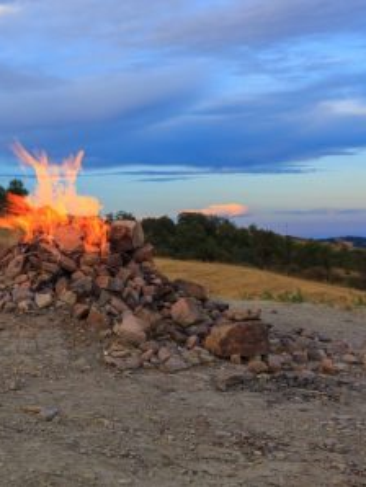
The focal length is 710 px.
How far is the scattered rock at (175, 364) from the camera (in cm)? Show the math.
Edges: (161, 368), (188, 363)
True span ~ 28.6 cm
Span in the image = sqrt((188 - 161)**2 + (368 - 363)**2) = 27 px
Depth = focal length * true span / span in the image = 710 * 28.6 / 27 = 752.1 cm
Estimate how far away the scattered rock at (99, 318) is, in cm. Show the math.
Edges: (97, 306), (97, 330)
True span ~ 28.1 cm
Span in the image = 330 - 306 = 24 px
Depth = focal length * true span / span in the image = 710 * 28.1 / 24 = 831.3 cm
